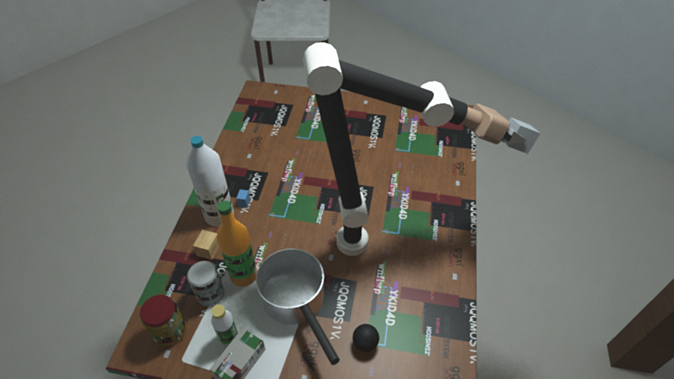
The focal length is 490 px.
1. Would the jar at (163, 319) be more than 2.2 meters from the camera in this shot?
No.
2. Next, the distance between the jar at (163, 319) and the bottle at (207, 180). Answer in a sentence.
distance from the jar at (163, 319) to the bottle at (207, 180) is roughly 0.37 meters
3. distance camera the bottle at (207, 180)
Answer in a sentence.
The distance from the camera to the bottle at (207, 180) is 1.30 meters.
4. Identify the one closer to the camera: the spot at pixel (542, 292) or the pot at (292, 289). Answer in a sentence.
Out of the spot at pixel (542, 292) and the pot at (292, 289), closest to the camera is the pot at (292, 289).
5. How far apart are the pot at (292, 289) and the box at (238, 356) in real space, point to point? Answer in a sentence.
A straight line from the pot at (292, 289) to the box at (238, 356) would be 0.23 meters long.
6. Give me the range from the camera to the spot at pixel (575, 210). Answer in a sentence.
From the look of it, the spot at pixel (575, 210) is 2.51 meters from the camera.
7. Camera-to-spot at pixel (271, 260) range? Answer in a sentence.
The distance between the lens and the spot at pixel (271, 260) is 1.28 meters.
